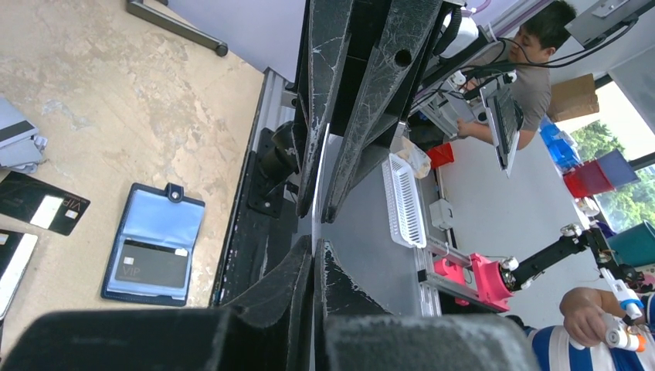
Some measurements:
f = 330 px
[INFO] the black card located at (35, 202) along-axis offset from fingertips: 169 mm
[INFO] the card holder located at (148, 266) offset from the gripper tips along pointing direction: 134 mm
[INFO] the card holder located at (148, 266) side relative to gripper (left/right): left
